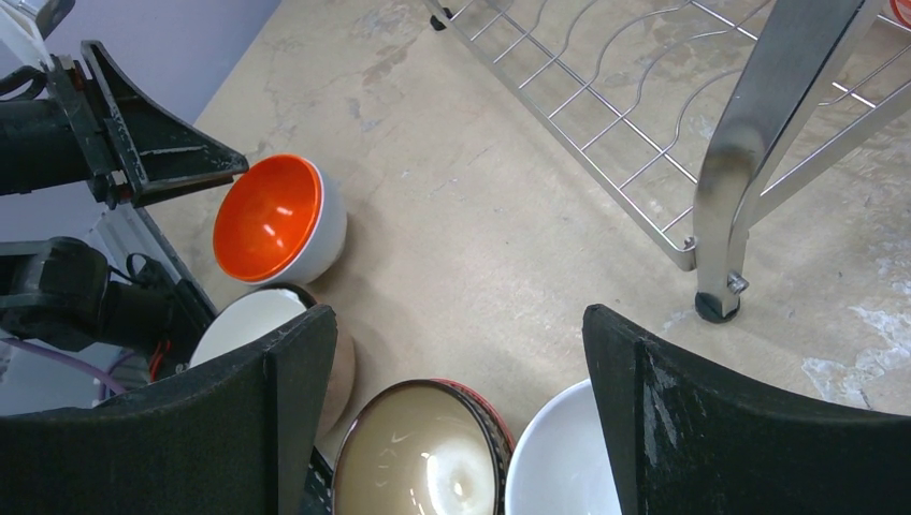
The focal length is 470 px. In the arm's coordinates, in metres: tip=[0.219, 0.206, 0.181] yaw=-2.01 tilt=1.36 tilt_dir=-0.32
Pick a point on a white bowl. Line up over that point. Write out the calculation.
White bowl: pixel (561, 477)
Going straight down, the gripper lands at: (594, 391)
Gap right in the picture ≈ -0.008 m
Gap up in the picture ≈ -0.049 m
Picture right, in the arm's axes = (cos(yaw), sin(yaw)) = (cos(-2.01), sin(-2.01)) = (-0.425, -0.905)
Picture up, in the arm's axes = (-sin(yaw), cos(yaw)) = (0.905, -0.425)
Move = gap right * picture right + gap up * picture up = -0.008 * (-0.425, -0.905) + (-0.049) * (0.905, -0.425) = (-0.041, 0.028) m
Target = tip + move = (0.219, 0.206) + (-0.041, 0.028) = (0.178, 0.234) m
Length of the move = sqrt((-0.041)^2 + 0.028^2) = 0.050 m
Lined up to begin with (within 0.02 m)? 0.050 >= 0.02, so no
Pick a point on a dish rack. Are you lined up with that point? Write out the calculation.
Dish rack: pixel (707, 99)
Going straight down, the gripper lands at: (594, 391)
Gap right in the picture ≈ 0.100 m
Gap up in the picture ≈ 0.186 m
Picture right, in the arm's axes = (cos(yaw), sin(yaw)) = (cos(-2.01), sin(-2.01)) = (-0.425, -0.905)
Picture up, in the arm's axes = (-sin(yaw), cos(yaw)) = (0.905, -0.425)
Move = gap right * picture right + gap up * picture up = 0.100 * (-0.425, -0.905) + 0.186 * (0.905, -0.425) = (0.126, -0.170) m
Target = tip + move = (0.219, 0.206) + (0.126, -0.170) = (0.345, 0.036) m
Length of the move = sqrt(0.126^2 + (-0.170)^2) = 0.212 m
Lined up (within 0.02 m)? 0.212 >= 0.02, so no
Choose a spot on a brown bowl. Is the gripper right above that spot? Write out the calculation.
Brown bowl: pixel (425, 453)
Going straight down, the gripper lands at: (594, 391)
Gap right in the picture ≈ -0.102 m
Gap up in the picture ≈ -0.034 m
Picture right, in the arm's axes = (cos(yaw), sin(yaw)) = (cos(-2.01), sin(-2.01)) = (-0.425, -0.905)
Picture up, in the arm's axes = (-sin(yaw), cos(yaw)) = (0.905, -0.425)
Move = gap right * picture right + gap up * picture up = -0.102 * (-0.425, -0.905) + (-0.034) * (0.905, -0.425) = (0.013, 0.107) m
Target = tip + move = (0.219, 0.206) + (0.013, 0.107) = (0.232, 0.313) m
Length of the move = sqrt(0.013^2 + 0.107^2) = 0.108 m
Lined up (within 0.02 m)? 0.108 >= 0.02, so no
